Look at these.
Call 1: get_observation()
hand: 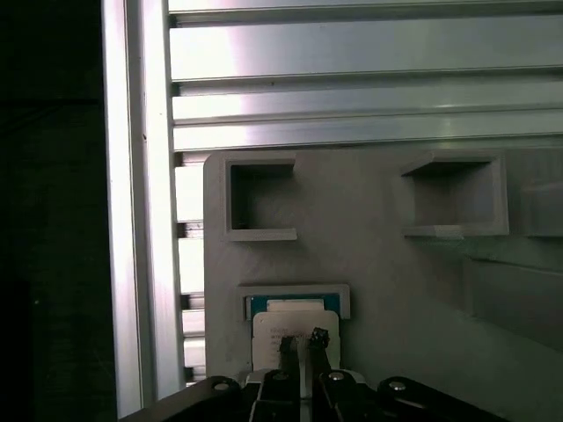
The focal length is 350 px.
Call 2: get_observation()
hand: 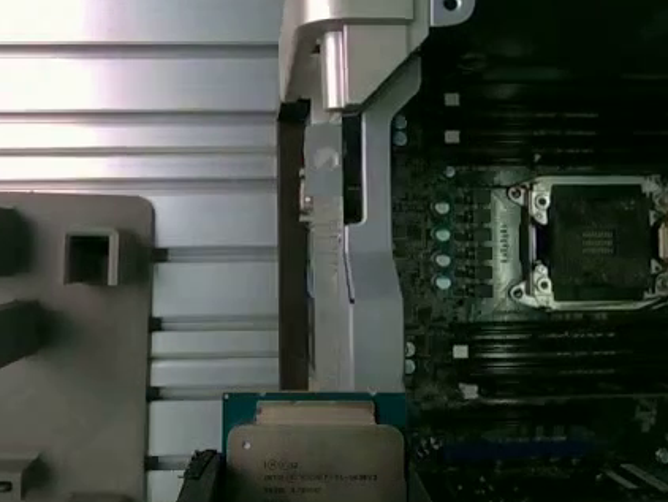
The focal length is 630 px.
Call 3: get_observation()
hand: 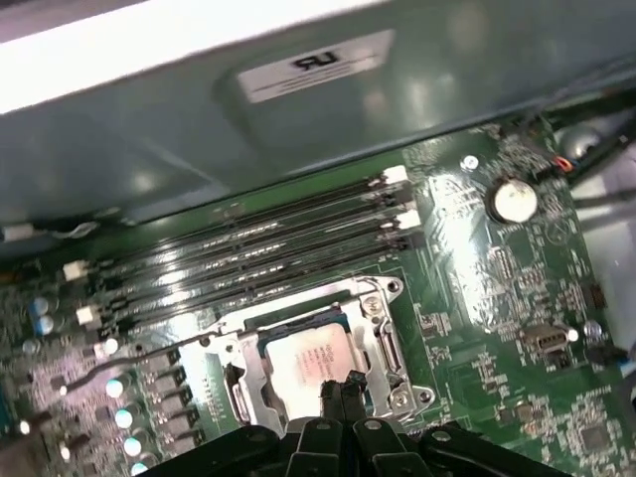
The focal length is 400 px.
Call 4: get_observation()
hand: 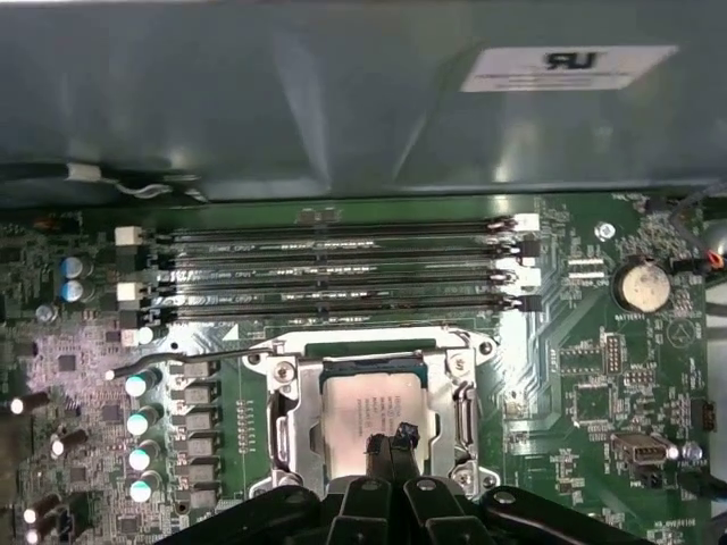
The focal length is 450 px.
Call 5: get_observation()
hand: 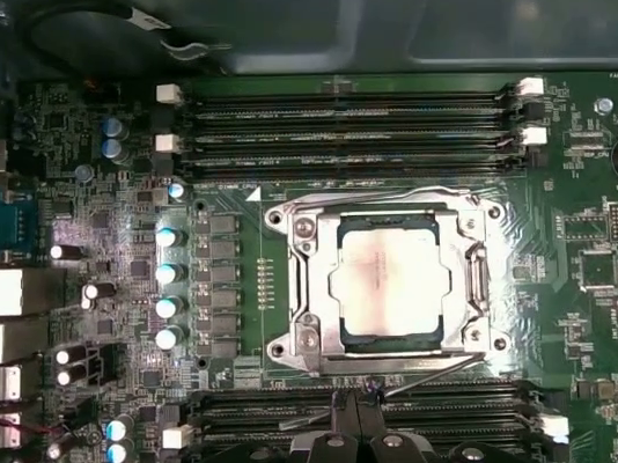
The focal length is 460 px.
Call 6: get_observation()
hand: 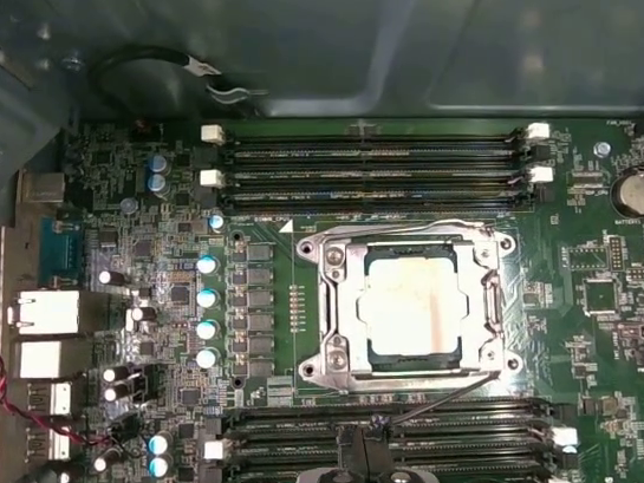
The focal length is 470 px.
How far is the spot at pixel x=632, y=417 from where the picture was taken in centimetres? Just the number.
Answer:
21.0
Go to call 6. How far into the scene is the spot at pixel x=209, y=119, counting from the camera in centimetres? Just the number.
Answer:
22.8
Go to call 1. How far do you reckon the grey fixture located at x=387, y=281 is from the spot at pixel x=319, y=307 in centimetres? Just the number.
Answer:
4.3
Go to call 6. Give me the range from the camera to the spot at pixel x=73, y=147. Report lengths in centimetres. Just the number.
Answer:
22.3
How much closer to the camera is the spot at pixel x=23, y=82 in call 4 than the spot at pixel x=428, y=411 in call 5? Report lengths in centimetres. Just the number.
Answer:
10.9
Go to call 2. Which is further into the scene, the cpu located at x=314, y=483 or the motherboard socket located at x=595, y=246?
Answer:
motherboard socket
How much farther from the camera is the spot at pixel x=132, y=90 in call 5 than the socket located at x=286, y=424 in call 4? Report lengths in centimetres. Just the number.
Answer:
3.4
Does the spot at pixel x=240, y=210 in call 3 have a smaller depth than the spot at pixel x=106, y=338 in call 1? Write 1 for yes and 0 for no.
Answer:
1
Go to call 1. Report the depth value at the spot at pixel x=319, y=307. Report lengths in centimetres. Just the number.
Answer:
17.4
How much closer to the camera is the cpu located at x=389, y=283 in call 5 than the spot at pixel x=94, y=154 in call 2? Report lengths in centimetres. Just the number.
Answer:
16.2
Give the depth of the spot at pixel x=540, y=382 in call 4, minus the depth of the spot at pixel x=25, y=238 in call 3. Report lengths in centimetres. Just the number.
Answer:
3.4
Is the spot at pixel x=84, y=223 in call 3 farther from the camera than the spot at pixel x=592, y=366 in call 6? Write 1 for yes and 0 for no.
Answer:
0
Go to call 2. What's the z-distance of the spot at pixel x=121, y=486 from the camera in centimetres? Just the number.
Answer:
34.8
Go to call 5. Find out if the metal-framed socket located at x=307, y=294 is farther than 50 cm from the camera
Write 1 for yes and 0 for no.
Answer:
0
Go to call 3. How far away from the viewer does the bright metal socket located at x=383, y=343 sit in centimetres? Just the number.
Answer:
18.6
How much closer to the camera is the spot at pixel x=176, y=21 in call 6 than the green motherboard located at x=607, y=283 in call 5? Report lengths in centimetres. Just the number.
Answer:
3.4
